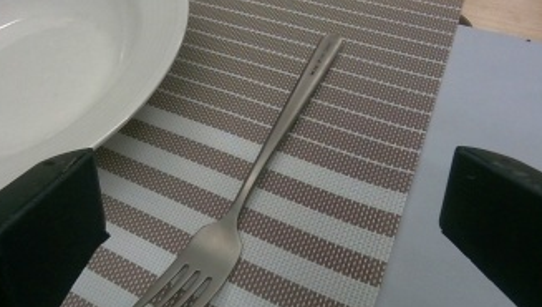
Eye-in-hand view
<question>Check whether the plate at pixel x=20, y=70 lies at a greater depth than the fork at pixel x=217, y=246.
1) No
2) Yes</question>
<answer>2</answer>
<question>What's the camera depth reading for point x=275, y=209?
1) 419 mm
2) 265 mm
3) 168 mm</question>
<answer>3</answer>
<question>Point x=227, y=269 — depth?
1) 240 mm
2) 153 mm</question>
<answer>2</answer>
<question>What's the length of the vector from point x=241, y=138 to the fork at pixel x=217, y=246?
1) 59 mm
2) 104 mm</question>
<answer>1</answer>
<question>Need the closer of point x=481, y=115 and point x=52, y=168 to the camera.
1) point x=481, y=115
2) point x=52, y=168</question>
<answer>2</answer>
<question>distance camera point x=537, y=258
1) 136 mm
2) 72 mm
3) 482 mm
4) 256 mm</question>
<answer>2</answer>
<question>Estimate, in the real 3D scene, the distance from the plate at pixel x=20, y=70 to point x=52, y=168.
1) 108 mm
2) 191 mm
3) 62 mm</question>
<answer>2</answer>
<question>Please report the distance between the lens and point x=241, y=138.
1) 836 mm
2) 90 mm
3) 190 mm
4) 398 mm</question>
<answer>3</answer>
